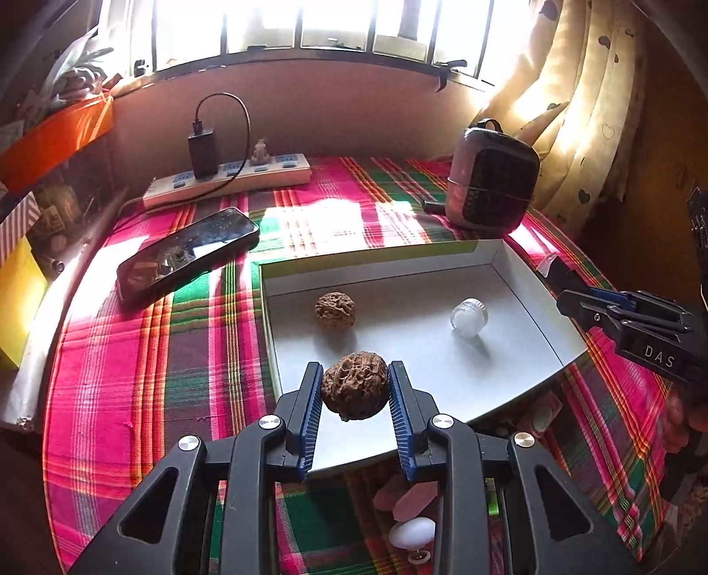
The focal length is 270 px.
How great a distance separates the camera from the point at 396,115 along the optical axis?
46.8 centimetres

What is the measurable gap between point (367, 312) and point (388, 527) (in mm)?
156

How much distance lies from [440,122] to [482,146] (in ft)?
1.136

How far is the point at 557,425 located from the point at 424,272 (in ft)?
0.616

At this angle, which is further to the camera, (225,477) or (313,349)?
(313,349)

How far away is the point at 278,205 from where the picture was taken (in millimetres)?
318

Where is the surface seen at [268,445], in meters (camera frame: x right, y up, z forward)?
(-0.025, -0.042, 0.068)

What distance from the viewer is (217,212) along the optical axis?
1.010ft

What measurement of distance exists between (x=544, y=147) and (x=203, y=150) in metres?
0.722

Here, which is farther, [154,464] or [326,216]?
[326,216]

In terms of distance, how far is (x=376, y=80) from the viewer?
406 mm

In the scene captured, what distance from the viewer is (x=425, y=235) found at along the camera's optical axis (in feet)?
0.993

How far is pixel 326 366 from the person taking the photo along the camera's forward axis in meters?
0.181

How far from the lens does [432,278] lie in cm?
25.0

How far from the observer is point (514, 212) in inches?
11.53

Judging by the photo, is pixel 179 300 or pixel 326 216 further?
pixel 326 216

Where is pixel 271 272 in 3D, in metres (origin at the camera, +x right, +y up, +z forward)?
(-0.063, 0.021, 0.201)
